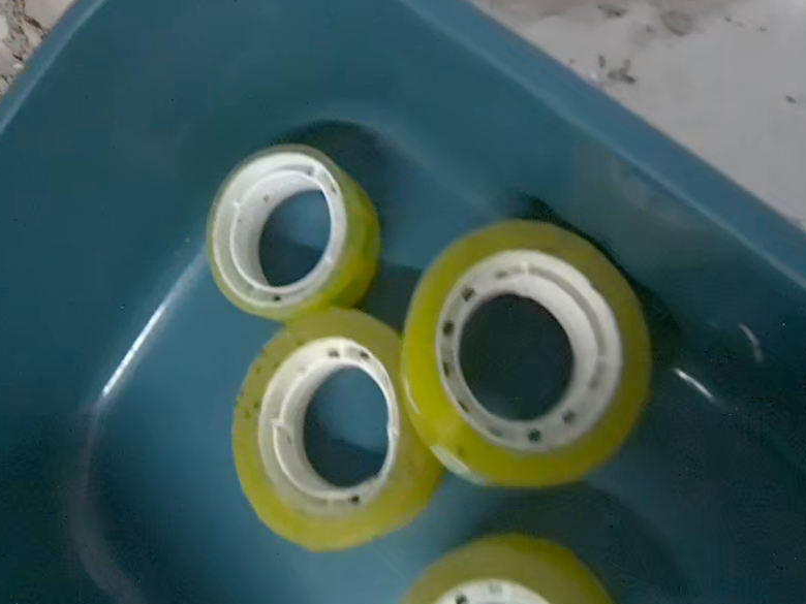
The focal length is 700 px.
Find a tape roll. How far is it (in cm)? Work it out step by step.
Position in the image: (532, 260)
Edge pixels: (404, 354), (651, 354)
Span in pixels = 651 - 404 = 247 px
Actual span ≈ 4.5 cm
Distance = focal length · actual span / span in pixels = 700 · 4.5 / 247 = 12.8 cm
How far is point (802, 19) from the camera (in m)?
0.15
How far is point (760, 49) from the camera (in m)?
0.16
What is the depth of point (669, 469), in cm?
14.1
